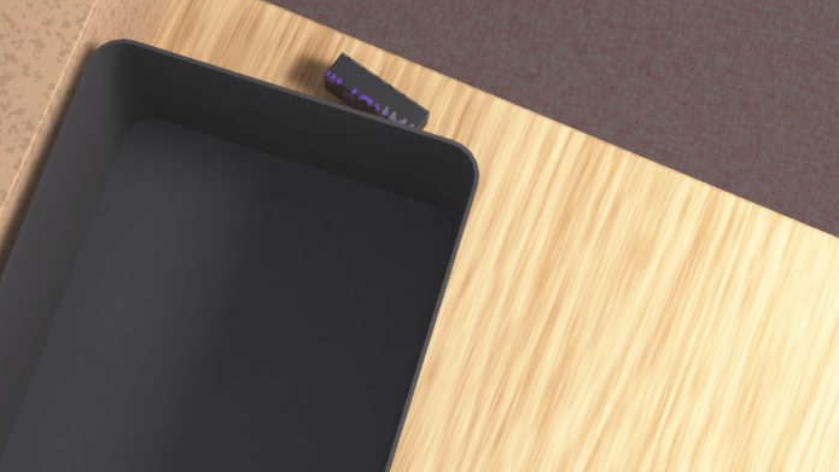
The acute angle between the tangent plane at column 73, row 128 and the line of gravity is 0 deg.
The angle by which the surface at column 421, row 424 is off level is 0 deg.
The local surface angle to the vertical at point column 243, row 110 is 0 deg.
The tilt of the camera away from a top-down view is 14 deg.
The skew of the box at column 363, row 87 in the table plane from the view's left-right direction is 35 deg.
